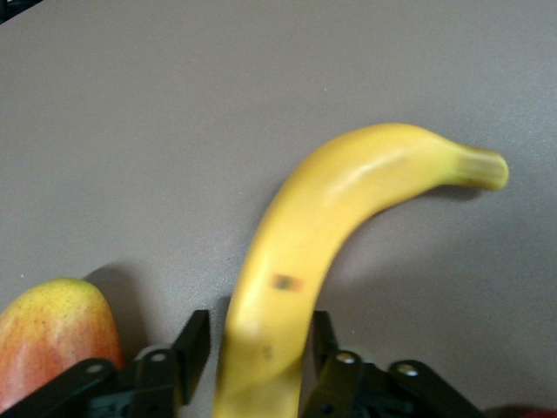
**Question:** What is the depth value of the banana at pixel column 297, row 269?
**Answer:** 5.2 in

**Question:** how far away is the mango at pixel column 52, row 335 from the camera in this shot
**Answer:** 5.6 in

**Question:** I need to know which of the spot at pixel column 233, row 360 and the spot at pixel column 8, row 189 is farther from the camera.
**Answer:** The spot at pixel column 8, row 189

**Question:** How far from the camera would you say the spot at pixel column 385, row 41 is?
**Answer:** 6.9 in

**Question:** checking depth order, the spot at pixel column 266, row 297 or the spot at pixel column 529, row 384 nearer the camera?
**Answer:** The spot at pixel column 266, row 297

